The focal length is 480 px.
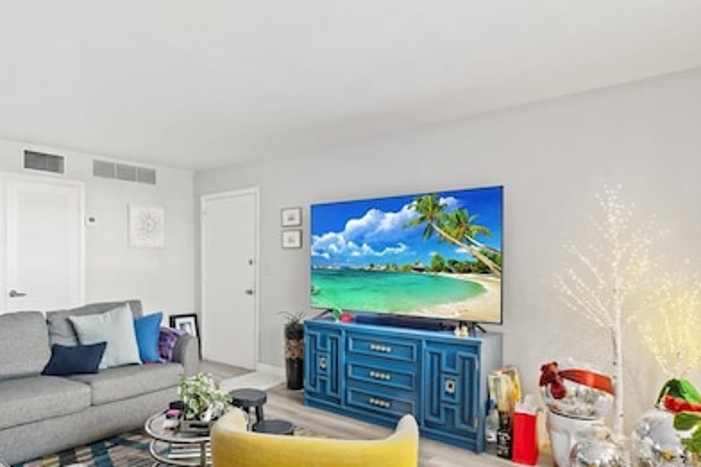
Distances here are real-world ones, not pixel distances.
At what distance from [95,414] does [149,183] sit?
3.06 metres

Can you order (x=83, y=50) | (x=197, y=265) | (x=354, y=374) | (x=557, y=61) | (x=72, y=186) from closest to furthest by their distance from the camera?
(x=83, y=50)
(x=557, y=61)
(x=354, y=374)
(x=72, y=186)
(x=197, y=265)

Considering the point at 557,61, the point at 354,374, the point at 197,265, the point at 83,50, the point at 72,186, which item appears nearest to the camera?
the point at 83,50

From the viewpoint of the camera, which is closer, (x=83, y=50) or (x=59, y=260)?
(x=83, y=50)

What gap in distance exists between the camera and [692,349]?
3120 mm

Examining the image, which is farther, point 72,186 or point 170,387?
point 72,186

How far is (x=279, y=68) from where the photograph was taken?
2890 mm

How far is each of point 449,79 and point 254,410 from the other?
7.72 feet

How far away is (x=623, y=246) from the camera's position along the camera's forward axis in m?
3.39

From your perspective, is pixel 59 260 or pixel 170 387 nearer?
pixel 170 387

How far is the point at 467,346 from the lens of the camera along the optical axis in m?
3.31

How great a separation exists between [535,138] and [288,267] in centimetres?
246

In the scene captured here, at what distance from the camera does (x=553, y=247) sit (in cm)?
360

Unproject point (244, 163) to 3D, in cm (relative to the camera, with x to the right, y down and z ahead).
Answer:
(-121, -76, 534)

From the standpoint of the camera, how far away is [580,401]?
3003 mm

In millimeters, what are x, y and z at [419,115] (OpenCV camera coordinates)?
(478, -869, 3926)

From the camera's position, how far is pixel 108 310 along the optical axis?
3.66m

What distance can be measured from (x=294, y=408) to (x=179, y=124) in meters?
2.53

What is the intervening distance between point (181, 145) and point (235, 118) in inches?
40.8

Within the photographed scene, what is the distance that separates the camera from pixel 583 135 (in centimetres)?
357

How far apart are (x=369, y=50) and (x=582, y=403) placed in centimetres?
235

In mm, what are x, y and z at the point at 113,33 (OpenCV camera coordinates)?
(-1180, -983, 2346)

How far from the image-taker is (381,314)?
13.3 ft
